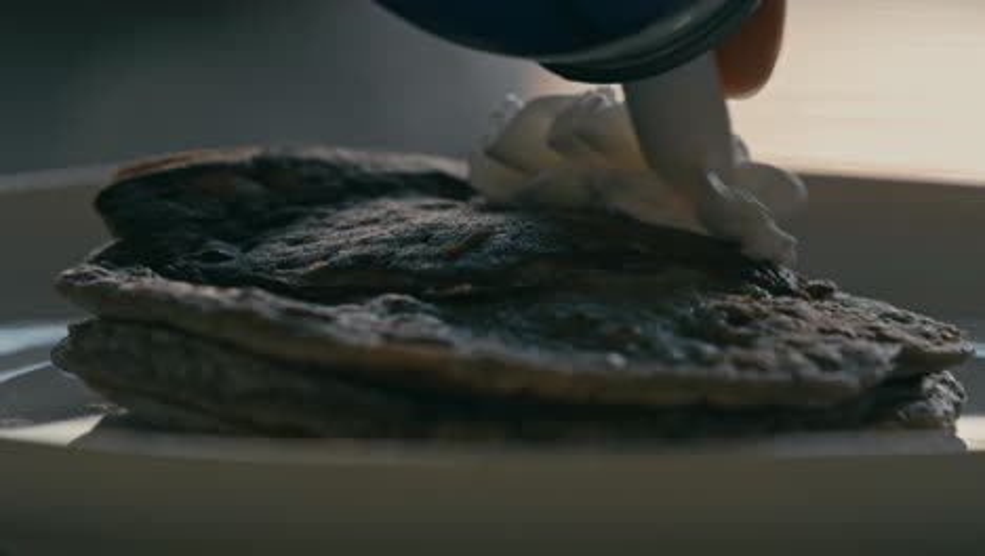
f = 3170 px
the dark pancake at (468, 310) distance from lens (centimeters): 42.7
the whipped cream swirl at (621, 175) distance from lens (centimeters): 47.2
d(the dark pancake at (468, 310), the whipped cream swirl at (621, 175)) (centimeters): 5.3
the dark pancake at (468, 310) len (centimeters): 12.3
